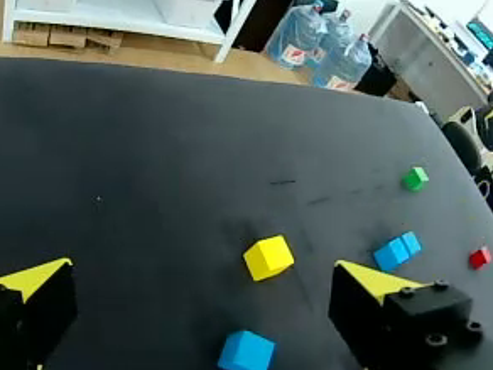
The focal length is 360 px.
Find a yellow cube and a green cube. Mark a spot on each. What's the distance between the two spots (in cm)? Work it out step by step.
Yellow cube: pixel (270, 255), depth ≈ 30.2 cm
Green cube: pixel (416, 178), depth ≈ 51.7 cm
Offset in the image plane ≈ 30.0 cm
Depth offset = 51.7 − 30.2 = 21.5 cm
Distance = √(offset in the image plane² + depth offset²) = √(30.0² + 21.5²) = 36.9 cm
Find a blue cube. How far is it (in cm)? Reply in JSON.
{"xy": [247, 352], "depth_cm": 23.2}
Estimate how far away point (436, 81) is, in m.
2.727
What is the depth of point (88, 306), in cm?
23.8
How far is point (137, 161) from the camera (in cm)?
34.9
